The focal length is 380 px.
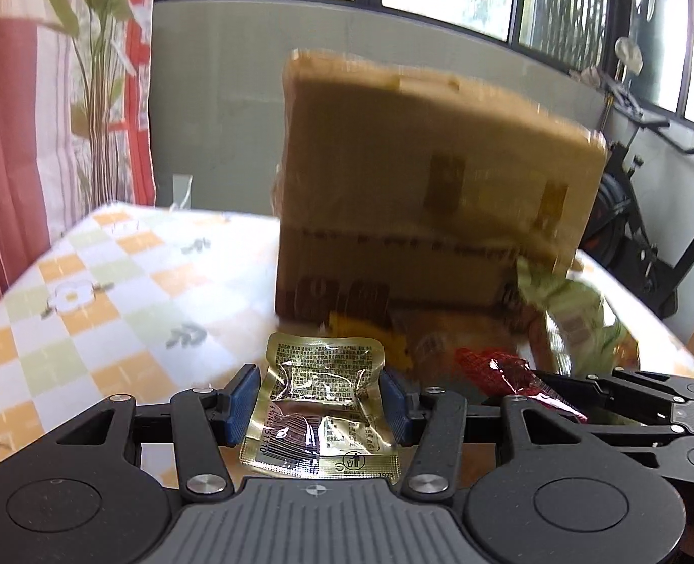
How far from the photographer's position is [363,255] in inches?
12.09

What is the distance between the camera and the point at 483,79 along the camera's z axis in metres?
1.389

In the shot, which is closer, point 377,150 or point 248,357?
point 377,150

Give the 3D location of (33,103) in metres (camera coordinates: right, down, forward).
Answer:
(-0.388, -0.230, 0.311)

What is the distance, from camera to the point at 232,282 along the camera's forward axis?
1.252ft

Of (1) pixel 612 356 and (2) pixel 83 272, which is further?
(2) pixel 83 272

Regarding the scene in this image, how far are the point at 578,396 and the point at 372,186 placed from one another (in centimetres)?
21.1

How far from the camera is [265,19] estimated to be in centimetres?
112.0

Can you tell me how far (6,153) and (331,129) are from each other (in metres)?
0.389

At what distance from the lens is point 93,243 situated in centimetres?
40.2

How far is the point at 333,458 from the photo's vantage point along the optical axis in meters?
0.122

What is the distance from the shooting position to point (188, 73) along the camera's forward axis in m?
1.156

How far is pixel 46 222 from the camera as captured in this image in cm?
39.9

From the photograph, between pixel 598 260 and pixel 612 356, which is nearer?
pixel 612 356

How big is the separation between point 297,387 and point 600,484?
114 mm

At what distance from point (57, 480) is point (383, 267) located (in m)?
0.284

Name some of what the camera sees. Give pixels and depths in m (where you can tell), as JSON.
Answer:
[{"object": "exercise bike", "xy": [654, 279]}, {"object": "tall taped cardboard box", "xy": [431, 205], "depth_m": 0.286}, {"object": "gold foil snack packet", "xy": [319, 417], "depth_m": 0.134}]

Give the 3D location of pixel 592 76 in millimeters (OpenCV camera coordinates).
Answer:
(1307, -1062, 1444)
